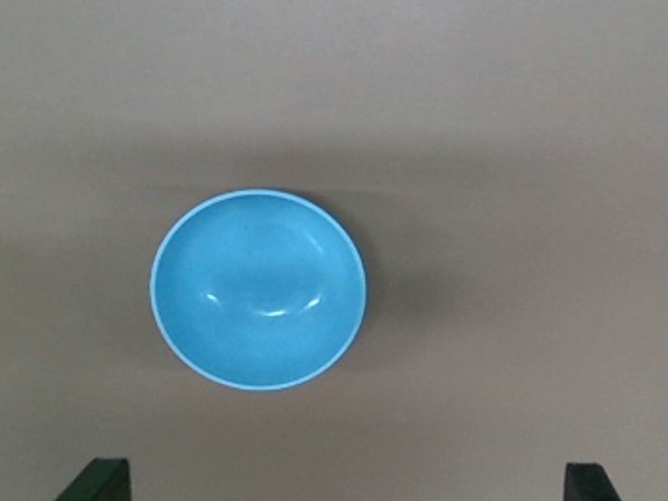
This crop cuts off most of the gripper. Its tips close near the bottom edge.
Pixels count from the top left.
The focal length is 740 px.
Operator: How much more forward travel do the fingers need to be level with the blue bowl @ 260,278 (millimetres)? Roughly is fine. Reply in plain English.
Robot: That'd be 339 mm.
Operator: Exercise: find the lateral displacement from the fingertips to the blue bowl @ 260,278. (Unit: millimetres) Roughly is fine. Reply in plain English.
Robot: It's 85 mm to the left.
